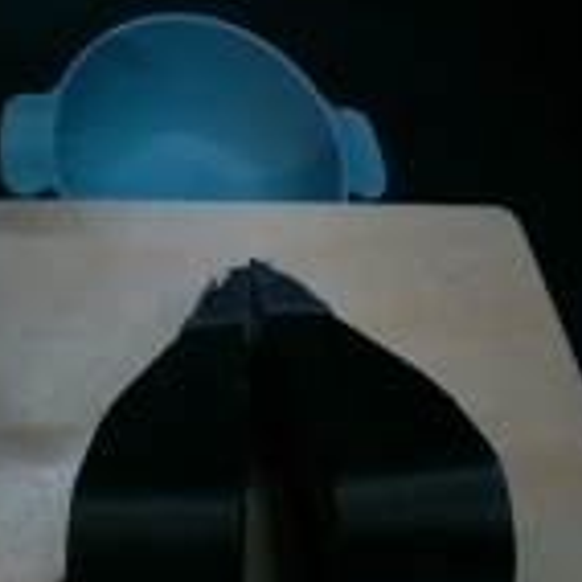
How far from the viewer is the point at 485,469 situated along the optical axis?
7.8 centimetres

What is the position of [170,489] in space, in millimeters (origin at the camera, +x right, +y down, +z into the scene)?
(-14, 17, 75)

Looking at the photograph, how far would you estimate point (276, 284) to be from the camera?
0.127 meters

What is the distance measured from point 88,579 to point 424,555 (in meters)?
0.038

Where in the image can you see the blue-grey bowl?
(186, 112)

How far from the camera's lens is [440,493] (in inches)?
3.01

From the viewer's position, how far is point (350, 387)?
3.68 inches

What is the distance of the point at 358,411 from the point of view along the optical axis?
88 mm

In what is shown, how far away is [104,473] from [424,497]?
0.037m

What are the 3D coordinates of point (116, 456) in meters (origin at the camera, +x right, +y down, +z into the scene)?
(-0.021, 0.015, 0.078)

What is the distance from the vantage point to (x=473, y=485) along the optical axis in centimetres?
7.7

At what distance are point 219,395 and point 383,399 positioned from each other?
0.074ft

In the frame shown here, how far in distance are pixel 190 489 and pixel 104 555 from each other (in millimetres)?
11

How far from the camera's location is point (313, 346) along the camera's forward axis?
10.4 centimetres

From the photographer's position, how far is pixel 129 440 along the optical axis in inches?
3.20
